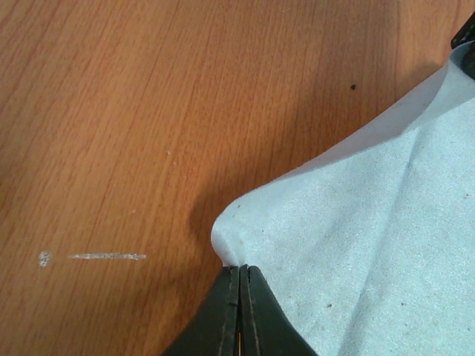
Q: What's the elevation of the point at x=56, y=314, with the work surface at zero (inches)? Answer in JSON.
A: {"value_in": 0.0}
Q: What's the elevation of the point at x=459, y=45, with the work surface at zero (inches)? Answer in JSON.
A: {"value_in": 1.4}
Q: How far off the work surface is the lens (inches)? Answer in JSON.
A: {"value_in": 4.1}
